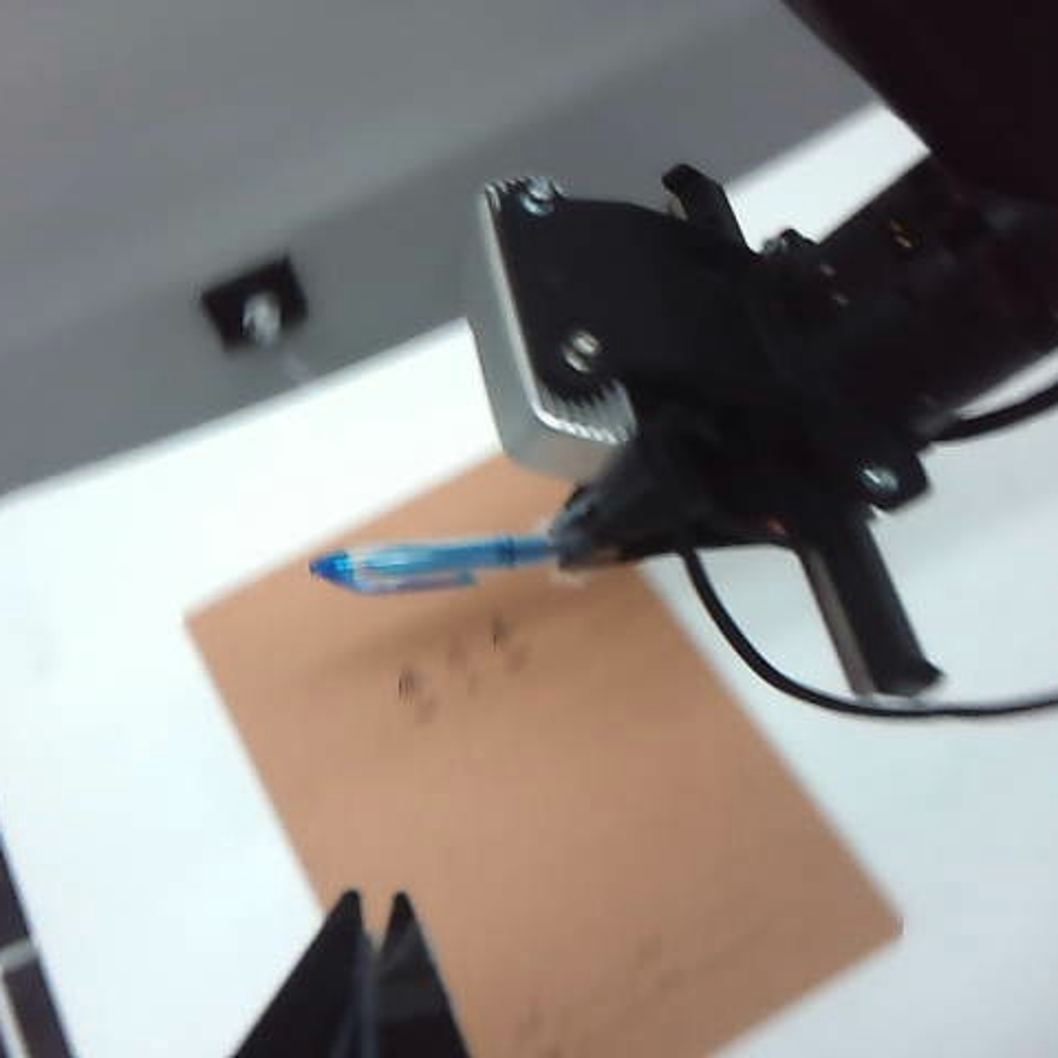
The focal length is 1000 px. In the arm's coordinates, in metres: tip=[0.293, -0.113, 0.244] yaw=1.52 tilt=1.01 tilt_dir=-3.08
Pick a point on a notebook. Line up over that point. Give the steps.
Notebook: pixel (560, 818)
Spot straight below the gripper: (571, 1039)
Offset right in the image: about -0.002 m
Offset up in the image: about 0.074 m
Image right, in the arm's axes = (cos(yaw), sin(yaw)) = (cos(1.52), sin(1.52)) = (0.051, 0.999)
Image up, in the arm's axes = (-sin(yaw), cos(yaw)) = (-0.999, 0.051)
Move = offset right * image right + offset up * image up = -0.002 * (0.051, 0.999) + 0.074 * (-0.999, 0.051) = (-0.074, 0.002) m
New position = tip + move = (0.293, -0.113) + (-0.074, 0.002) = (0.219, -0.111) m
Distance to move = sqrt((-0.074)^2 + 0.002^2) = 0.074 m
Lined up already (within 0.02 m)? 0.074 >= 0.02, so no
